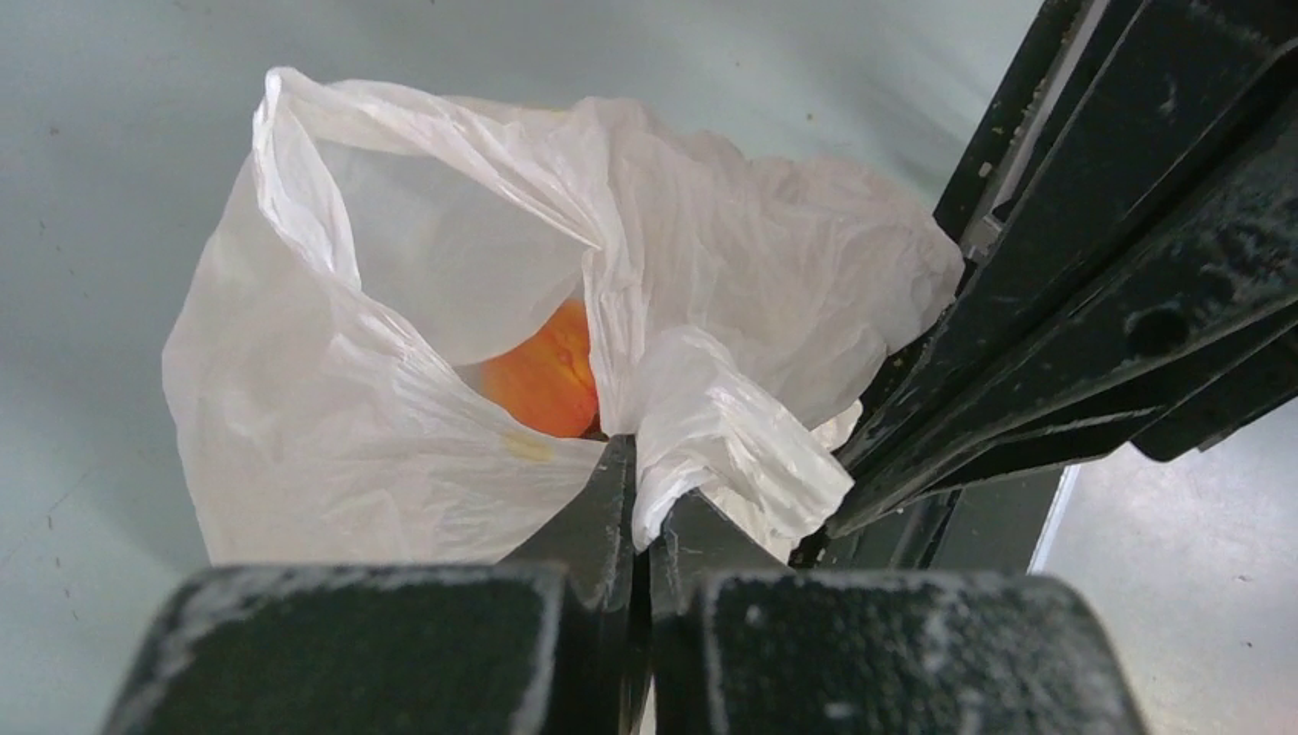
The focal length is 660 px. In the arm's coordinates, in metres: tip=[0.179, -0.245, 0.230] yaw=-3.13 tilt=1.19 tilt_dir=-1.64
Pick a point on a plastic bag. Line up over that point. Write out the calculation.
Plastic bag: at (665, 230)
Spot straight below the gripper: (575, 526)
Offset right in the picture ≈ 0.009 m
Offset up in the picture ≈ 0.067 m
Picture right, in the arm's axes = (cos(yaw), sin(yaw)) = (cos(-3.13), sin(-3.13)) = (-1.000, -0.012)
Picture up, in the arm's axes = (-sin(yaw), cos(yaw)) = (0.012, -1.000)
Move = offset right * picture right + offset up * picture up = 0.009 * (-1.000, -0.012) + 0.067 * (0.012, -1.000) = (-0.008, -0.067) m
New position = tip + move = (0.179, -0.245) + (-0.008, -0.067) = (0.171, -0.312) m
Length of the move = sqrt((-0.008)^2 + (-0.067)^2) = 0.067 m
Lined up before moving (within 0.02 m)? 0.067 >= 0.02, so no
